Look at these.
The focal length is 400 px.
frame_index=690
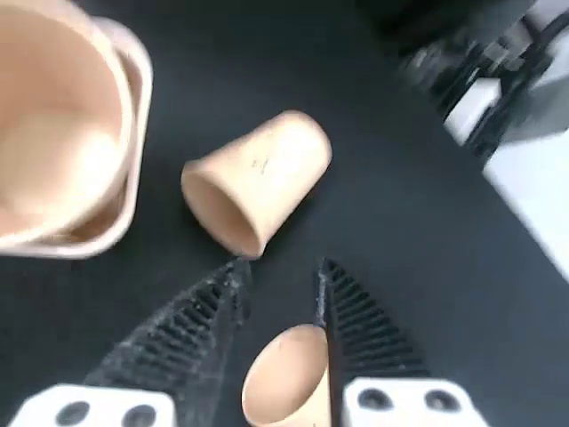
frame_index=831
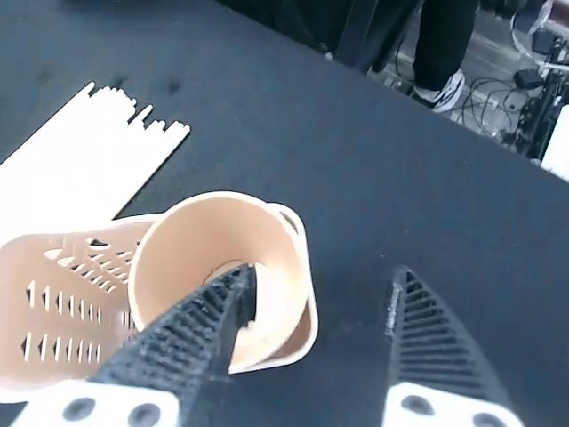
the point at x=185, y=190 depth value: 15.5 inches
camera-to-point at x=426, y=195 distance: 16.7 inches
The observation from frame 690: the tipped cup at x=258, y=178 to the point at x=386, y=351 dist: 7.2 inches
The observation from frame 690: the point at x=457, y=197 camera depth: 18.0 inches
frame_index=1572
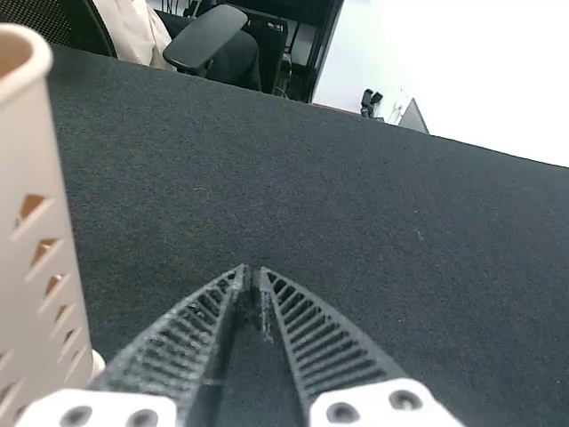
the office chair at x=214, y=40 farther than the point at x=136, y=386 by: 21.9 inches
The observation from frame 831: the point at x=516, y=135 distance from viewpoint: 42.3 inches
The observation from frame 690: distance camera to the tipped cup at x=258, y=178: 10.4 inches
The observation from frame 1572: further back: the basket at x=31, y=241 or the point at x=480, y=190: the point at x=480, y=190
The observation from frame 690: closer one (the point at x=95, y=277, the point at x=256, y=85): the point at x=95, y=277
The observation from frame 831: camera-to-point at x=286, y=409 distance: 13.4 inches
